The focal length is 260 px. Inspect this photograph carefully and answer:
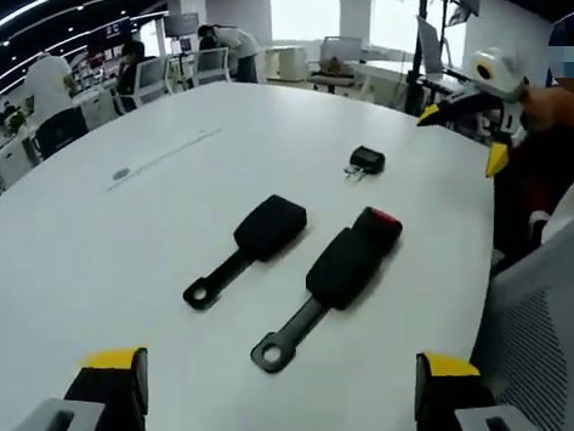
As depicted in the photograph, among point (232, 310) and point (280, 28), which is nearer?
point (232, 310)

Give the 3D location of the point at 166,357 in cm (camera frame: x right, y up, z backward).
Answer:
(-10.3, -12.1, -17.9)

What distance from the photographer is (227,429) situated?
137 mm

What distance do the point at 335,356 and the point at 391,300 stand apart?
81mm

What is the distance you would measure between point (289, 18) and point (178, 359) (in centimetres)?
518.7

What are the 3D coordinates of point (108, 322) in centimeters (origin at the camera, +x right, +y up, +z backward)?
(-18.0, -10.5, -19.7)

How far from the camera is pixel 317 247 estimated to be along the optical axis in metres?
0.281

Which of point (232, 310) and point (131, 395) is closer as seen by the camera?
point (131, 395)

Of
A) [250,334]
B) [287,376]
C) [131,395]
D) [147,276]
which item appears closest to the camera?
[131,395]

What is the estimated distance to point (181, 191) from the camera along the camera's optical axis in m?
0.363

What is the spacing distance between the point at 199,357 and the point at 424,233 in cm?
29.0

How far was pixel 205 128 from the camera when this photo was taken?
0.560 metres

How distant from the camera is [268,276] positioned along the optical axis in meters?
0.251

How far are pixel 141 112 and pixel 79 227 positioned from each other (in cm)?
61.5

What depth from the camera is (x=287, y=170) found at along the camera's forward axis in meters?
0.402

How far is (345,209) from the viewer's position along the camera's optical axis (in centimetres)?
33.0

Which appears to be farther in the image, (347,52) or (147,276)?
(347,52)

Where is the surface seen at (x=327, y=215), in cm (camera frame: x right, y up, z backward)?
(5.0, 0.0, -32.0)

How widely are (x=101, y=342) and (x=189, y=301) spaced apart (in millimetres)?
105

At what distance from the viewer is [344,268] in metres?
0.230

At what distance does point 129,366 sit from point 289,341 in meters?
0.147

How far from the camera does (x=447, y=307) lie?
8.46 inches

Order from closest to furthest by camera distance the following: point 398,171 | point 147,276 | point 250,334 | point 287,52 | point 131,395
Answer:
point 131,395
point 250,334
point 147,276
point 398,171
point 287,52
